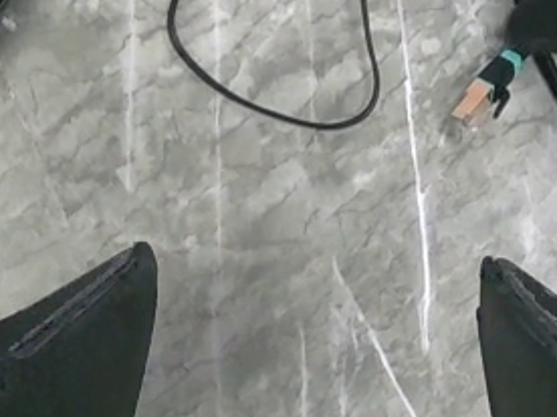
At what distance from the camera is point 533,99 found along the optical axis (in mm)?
320

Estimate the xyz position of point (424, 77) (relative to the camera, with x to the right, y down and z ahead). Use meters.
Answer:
(0.056, -0.050, 0.298)

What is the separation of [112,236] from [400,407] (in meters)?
0.115

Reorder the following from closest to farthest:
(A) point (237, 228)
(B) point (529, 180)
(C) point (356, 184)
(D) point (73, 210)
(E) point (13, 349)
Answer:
(E) point (13, 349) → (D) point (73, 210) → (A) point (237, 228) → (C) point (356, 184) → (B) point (529, 180)

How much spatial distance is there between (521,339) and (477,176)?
19.5 cm

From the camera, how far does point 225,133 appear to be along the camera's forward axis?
260 mm

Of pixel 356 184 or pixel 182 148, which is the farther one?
pixel 356 184

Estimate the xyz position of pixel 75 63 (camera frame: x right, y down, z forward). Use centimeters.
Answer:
(-6.1, -4.4, 24.3)

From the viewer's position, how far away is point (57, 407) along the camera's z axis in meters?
0.106

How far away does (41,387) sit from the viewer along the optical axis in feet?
0.330

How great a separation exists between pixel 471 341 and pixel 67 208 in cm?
15.2

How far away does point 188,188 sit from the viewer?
253 millimetres

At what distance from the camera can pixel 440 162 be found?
0.969 feet

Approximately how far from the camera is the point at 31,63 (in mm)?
238

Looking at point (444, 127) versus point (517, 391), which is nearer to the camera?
point (517, 391)

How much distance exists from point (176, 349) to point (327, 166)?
0.081 metres

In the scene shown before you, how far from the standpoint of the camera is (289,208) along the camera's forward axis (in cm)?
26.6

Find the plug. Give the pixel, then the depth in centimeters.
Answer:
[481,99], 28.9 centimeters
